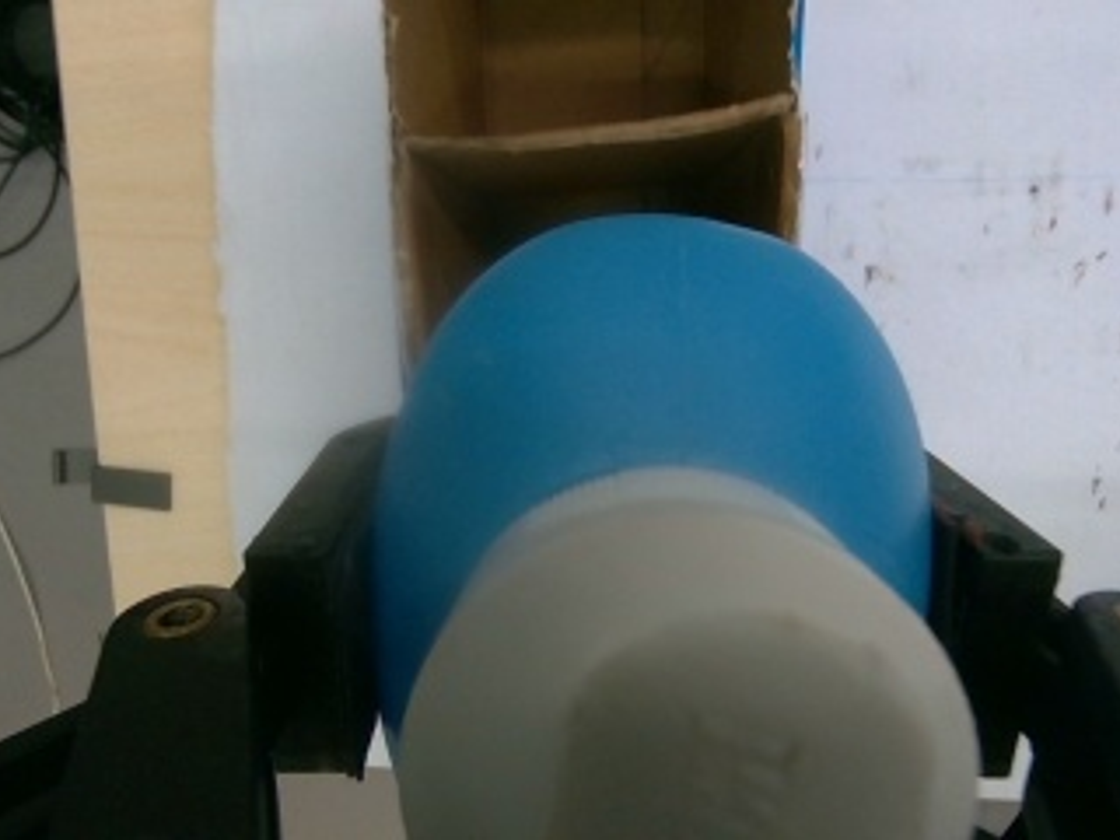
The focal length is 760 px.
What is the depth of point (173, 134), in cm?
35.3
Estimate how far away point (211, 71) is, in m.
0.34
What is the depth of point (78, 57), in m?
0.35
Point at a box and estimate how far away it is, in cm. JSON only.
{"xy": [582, 110], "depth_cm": 31.7}
